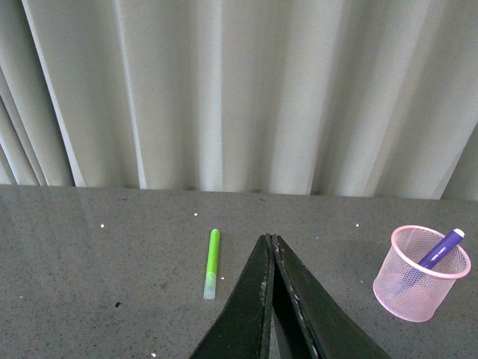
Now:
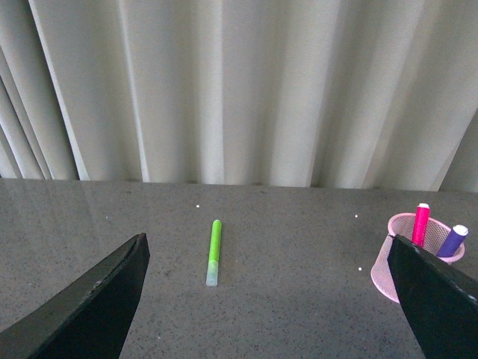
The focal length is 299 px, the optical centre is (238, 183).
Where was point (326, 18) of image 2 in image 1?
[327, 24]
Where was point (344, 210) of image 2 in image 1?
[345, 219]
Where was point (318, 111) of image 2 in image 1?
[319, 118]
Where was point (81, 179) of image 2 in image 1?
[77, 186]
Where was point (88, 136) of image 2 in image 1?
[84, 142]
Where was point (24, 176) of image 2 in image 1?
[18, 182]
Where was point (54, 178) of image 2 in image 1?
[49, 184]
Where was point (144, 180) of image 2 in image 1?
[141, 187]
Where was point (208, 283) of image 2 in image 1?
[205, 297]
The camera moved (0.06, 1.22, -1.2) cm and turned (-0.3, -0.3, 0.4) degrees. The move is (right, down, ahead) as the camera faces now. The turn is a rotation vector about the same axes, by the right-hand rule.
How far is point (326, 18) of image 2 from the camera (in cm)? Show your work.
Same point in image 1: (327, 24)
Lens distortion: small
Corrected for the turn = (327, 24) rotated by (0.3, 0.3, -0.4) degrees = (328, 21)
Shift in y = 21 - 18 = 3 px, too small to triangulate
Estimated depth ≈ 47.4 cm
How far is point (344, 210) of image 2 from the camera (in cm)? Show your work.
Same point in image 1: (345, 219)
Lens distortion: small
Corrected for the turn = (345, 219) rotated by (0.3, 0.3, -0.4) degrees = (347, 217)
Shift in y = 217 - 210 = 7 px, too small to triangulate
Estimated depth ≈ 59.5 cm
